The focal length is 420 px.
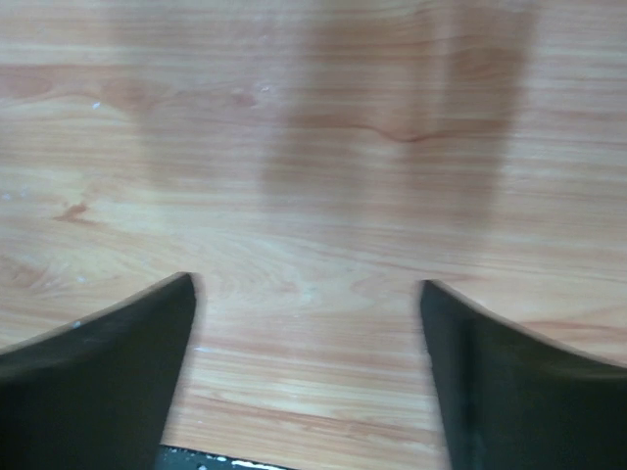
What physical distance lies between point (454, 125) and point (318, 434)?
0.693 feet

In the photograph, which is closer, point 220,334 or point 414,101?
point 414,101

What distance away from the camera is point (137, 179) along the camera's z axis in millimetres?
186

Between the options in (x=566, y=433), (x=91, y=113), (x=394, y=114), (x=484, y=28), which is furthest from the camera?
(x=91, y=113)

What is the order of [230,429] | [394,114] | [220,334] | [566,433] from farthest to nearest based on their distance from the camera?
[230,429] → [220,334] → [394,114] → [566,433]

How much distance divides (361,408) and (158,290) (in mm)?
164

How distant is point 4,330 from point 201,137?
21.8 centimetres

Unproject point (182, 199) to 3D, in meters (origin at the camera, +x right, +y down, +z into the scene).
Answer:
(-0.058, -0.016, 0.187)

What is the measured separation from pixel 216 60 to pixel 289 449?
0.250 meters

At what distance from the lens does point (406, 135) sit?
0.150 meters

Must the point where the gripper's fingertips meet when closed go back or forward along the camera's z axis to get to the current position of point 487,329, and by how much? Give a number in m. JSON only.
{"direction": "back", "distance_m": 0.057}

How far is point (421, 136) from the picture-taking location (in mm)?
149

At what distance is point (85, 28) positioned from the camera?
0.502 ft

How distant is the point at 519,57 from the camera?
128mm

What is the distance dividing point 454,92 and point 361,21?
3.8 cm

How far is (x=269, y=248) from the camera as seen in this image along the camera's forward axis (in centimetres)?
19.2

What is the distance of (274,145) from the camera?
0.534ft

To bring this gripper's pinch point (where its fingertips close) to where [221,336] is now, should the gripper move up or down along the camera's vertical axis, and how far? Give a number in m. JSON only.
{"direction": "down", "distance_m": 0.039}

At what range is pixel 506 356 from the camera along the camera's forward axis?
0.258 feet

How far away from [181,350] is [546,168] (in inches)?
5.45

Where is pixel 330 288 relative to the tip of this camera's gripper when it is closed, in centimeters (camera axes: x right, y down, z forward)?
(1.1, 0.8, 4.8)

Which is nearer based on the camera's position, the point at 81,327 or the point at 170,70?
the point at 81,327

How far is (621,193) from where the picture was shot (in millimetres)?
144

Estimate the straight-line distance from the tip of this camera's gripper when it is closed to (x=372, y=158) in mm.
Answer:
53

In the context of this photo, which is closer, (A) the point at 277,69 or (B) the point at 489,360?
(B) the point at 489,360

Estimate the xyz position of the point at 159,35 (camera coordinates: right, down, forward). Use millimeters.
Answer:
(-55, -71, 149)

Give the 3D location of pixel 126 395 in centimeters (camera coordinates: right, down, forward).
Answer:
(-4.3, 3.7, 9.8)
